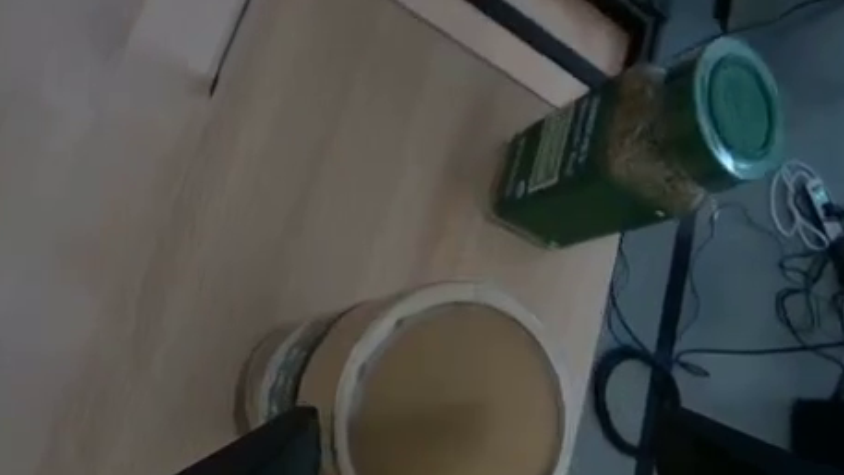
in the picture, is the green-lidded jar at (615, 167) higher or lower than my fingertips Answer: The green-lidded jar at (615, 167) is higher in the picture.
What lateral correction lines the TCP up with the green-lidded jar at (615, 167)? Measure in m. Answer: In the left-right direction, the green-lidded jar at (615, 167) is displaced from the claw by 0.050 meters right.
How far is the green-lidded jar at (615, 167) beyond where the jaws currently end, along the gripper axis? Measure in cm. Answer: The approach depth from the fingertips to the green-lidded jar at (615, 167) is about 10.9 centimeters.
